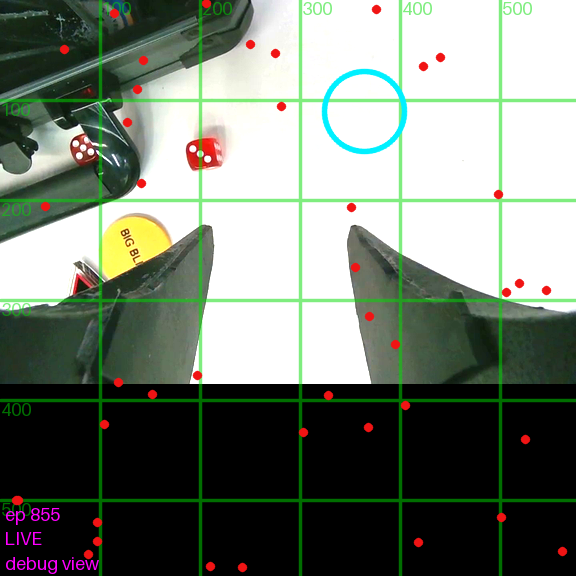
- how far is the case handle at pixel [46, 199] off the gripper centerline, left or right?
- 14.1 cm to the left
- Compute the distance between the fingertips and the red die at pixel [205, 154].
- around 7.9 cm
